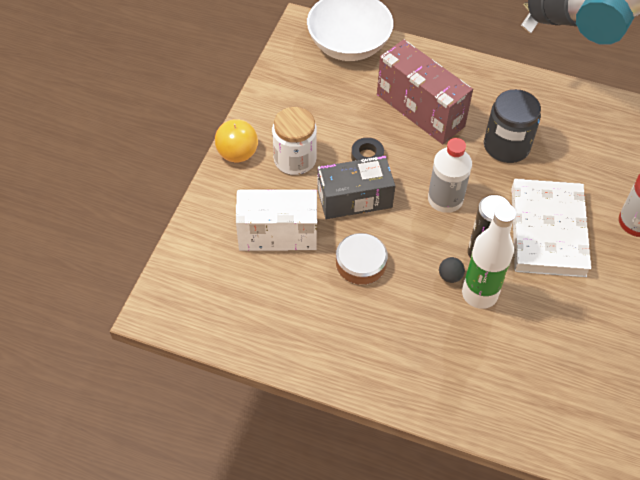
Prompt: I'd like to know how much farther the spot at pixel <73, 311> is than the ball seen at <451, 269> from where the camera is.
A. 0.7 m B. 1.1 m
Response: A

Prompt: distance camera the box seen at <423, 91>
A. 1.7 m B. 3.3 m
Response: A

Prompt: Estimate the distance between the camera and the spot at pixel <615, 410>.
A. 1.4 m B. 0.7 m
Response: A

